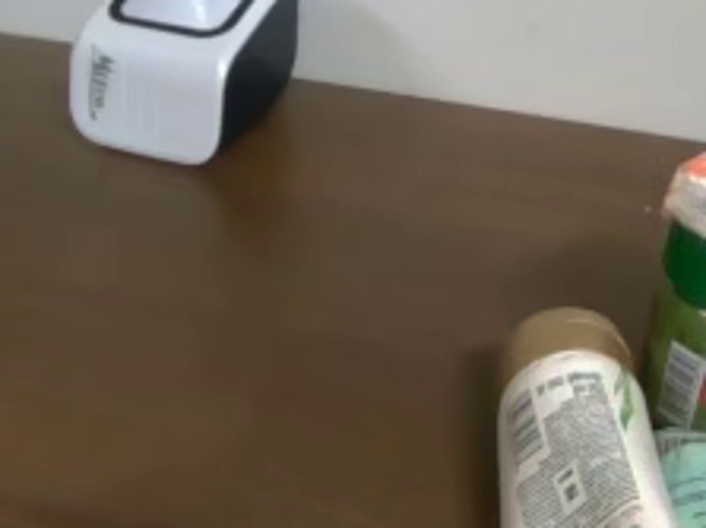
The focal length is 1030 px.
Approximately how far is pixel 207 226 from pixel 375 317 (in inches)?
4.22

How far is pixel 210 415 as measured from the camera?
379mm

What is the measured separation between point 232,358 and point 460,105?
287 millimetres

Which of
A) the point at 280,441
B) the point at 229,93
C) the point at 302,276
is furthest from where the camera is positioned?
the point at 229,93

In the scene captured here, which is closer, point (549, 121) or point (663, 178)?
point (663, 178)

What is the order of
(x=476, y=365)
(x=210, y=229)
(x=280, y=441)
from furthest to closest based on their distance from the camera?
(x=210, y=229) → (x=476, y=365) → (x=280, y=441)

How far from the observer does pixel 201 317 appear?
0.432 metres

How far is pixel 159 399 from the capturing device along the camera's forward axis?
0.387 m

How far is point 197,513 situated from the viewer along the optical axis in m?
0.340

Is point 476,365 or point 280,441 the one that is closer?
point 280,441

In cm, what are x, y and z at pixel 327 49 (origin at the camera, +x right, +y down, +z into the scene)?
(-1.5, -13.6, 64.5)

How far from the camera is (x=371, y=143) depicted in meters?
0.580

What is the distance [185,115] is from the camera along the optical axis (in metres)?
0.532

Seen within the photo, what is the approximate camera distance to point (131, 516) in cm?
33.8

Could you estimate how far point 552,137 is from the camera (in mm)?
598

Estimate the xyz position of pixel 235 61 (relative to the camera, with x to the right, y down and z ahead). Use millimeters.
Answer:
(-59, -104, 527)

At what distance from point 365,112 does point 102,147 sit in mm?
155

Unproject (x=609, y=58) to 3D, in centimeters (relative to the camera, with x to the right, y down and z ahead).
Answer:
(15.2, -12.2, 59.5)

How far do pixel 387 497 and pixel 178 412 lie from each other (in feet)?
0.280

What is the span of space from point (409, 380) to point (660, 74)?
29.4 cm

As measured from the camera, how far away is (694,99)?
592 mm

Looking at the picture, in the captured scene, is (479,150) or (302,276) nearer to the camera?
(302,276)

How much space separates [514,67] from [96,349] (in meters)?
0.322
